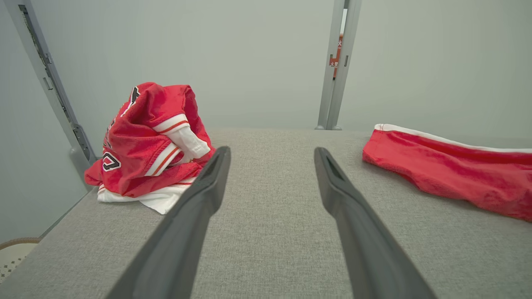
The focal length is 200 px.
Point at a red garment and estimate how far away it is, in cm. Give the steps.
Position in the image: (158, 148)
Opposite edges: (127, 102), (158, 189)
Size in the image = sqrt((158 - 127)^2 + (189 - 102)^2) = 92 px
Real size: about 11.8 cm
Depth = focal length * real size / size in the image = 200 * 11.8 / 92 = 25.7 cm
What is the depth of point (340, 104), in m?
0.757
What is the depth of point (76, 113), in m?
0.777
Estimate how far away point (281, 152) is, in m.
0.375
